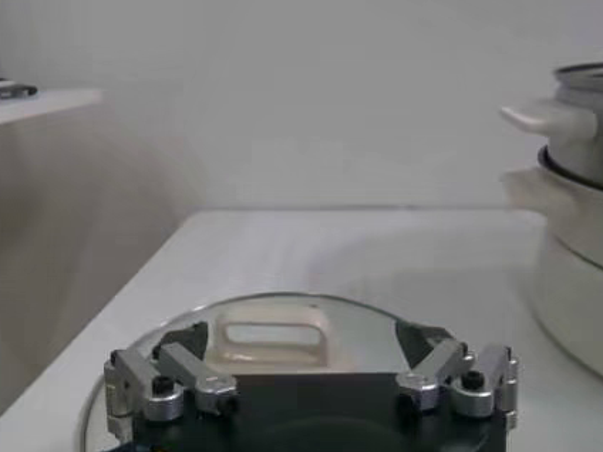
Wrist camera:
[request] If I'm looking through this camera, how far away is the spot at (231, 390)?
[reply] 0.154 m
[request] Distance of the spot at (251, 417) from camera < 0.27 m? True or false?
[reply] true
[request] From the spot at (251, 417), how far is the spot at (386, 213)?
[reply] 0.596 m
[request] Which is nearer to the camera, would you say: the spot at (212, 165) or the spot at (525, 387)?
[reply] the spot at (525, 387)
[request] Tell me how far into the scene the spot at (37, 13) sits, measured from the camera.
[reply] 0.696 m
[request] What's nearer the camera in this picture, the spot at (386, 213) or the spot at (326, 358)?
[reply] the spot at (326, 358)
[request] How far is the spot at (37, 13) from the spot at (326, 358)?
[reply] 0.701 m
[request] Please give distance of the spot at (212, 165) from the spot at (231, 390).
[reply] 0.632 m
